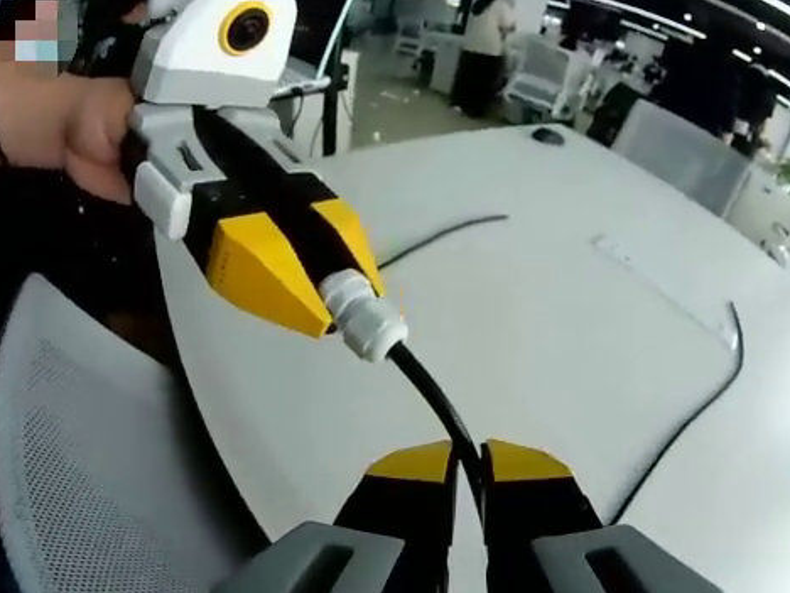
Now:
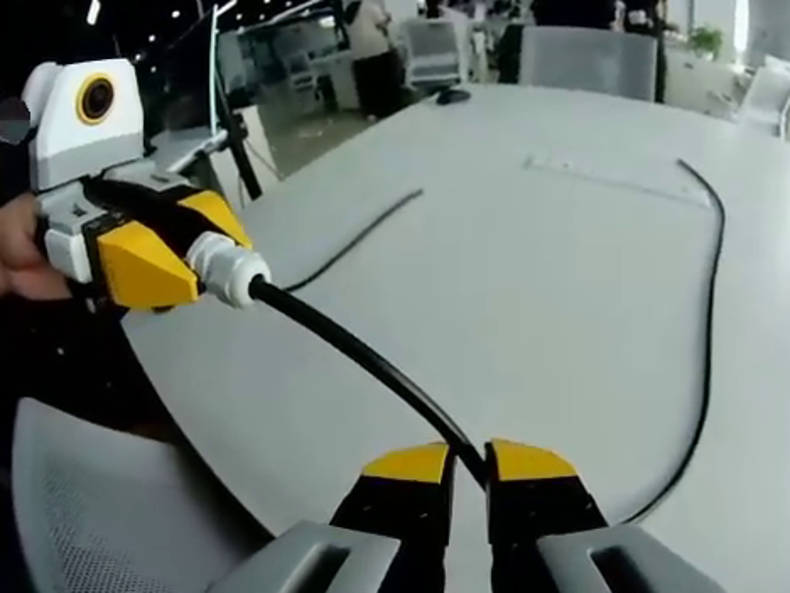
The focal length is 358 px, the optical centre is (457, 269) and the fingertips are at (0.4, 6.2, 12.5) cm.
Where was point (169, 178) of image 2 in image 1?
[296, 154]
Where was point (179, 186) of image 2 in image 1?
[309, 175]
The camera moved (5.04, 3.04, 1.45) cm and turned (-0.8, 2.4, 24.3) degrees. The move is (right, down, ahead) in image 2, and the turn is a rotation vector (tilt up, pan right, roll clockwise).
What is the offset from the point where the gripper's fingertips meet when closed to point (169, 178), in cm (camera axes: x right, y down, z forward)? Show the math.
Same point in image 1: (296, 154)
Lens distortion: too large to triangulate
Depth by eye ≈ 14.1 cm
Right of the camera ≈ -15.4 cm
Down from the camera ≈ -4.9 cm
From the fingertips = (right, down, depth) - fingertips = (-15.4, -4.9, 14.1) - (0.4, 6.2, 12.5) = (-15.8, -11.1, 1.6) cm
Between the fingers? no
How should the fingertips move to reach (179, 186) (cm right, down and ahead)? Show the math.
Same point in image 1: (309, 175)
Lens distortion: too large to triangulate
Depth by eye ≈ 13.4 cm
Right of the camera ≈ -13.7 cm
Down from the camera ≈ -4.1 cm
From the fingertips = (right, down, depth) - fingertips = (-13.7, -4.1, 13.4) - (0.4, 6.2, 12.5) = (-14.1, -10.3, 0.9) cm
Between the fingers? no
